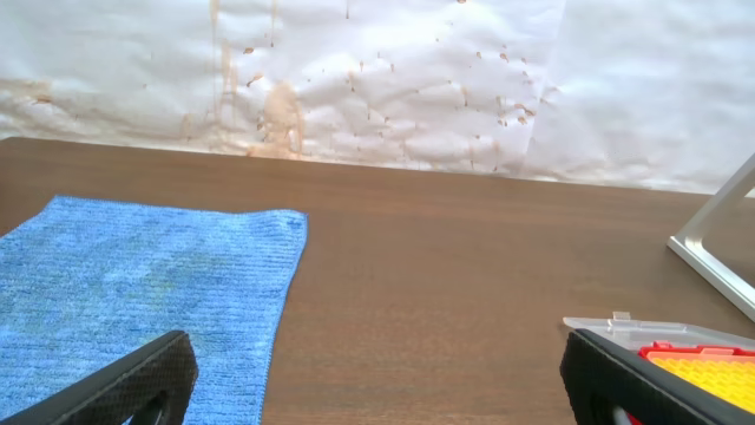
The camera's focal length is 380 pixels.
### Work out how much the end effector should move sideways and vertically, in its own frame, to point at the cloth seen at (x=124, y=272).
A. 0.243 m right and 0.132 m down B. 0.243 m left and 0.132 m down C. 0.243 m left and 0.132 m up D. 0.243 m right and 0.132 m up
B

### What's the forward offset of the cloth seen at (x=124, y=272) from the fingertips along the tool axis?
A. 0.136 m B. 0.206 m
B

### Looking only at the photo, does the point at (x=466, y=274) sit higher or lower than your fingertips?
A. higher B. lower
A

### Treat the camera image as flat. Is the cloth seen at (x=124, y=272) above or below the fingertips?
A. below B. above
B

